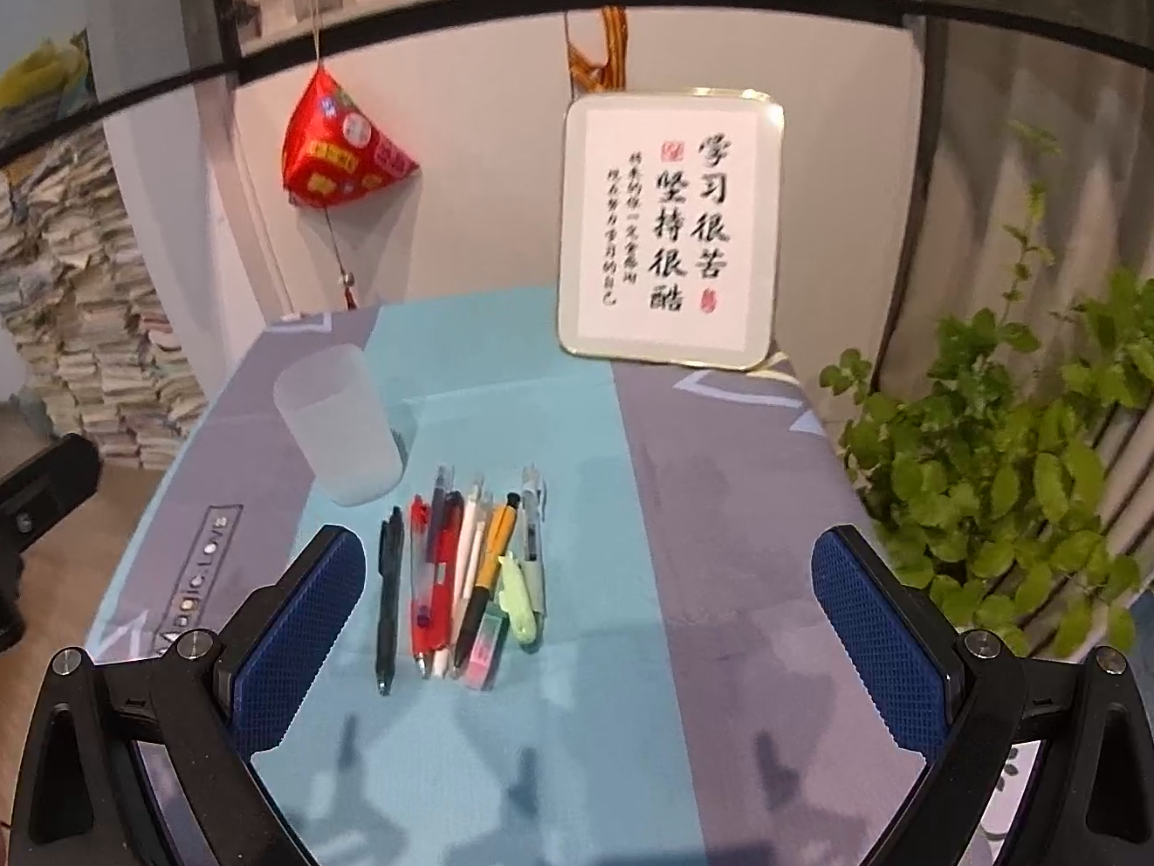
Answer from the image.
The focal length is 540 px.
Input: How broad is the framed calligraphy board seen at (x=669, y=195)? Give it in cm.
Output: I'd say 18.8 cm.
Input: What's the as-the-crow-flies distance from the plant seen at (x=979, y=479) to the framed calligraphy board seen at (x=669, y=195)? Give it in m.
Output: It comes to 0.468 m.
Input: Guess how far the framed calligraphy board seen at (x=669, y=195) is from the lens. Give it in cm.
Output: Somewhere near 43.9 cm.
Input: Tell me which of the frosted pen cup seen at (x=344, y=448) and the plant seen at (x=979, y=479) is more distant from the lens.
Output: The plant is the more distant one.
